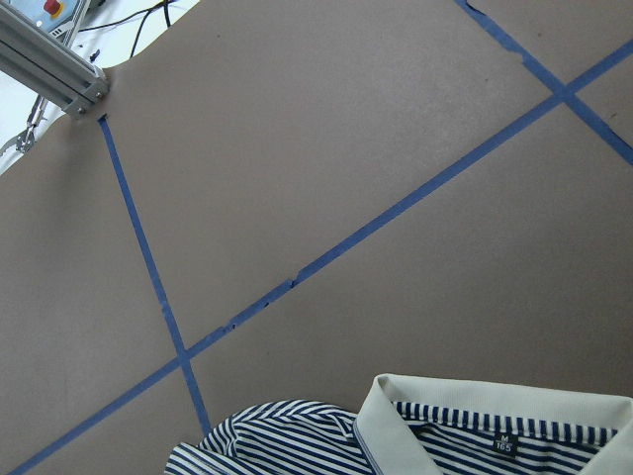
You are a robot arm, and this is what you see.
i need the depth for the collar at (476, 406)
0.310 m.

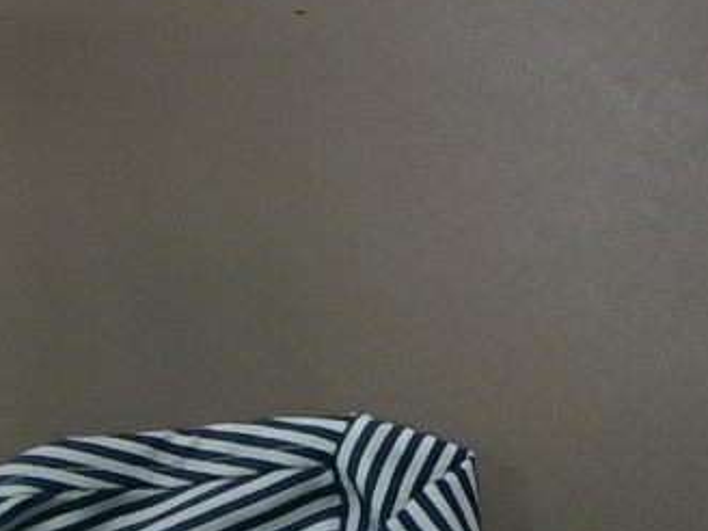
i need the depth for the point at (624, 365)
0.272 m.

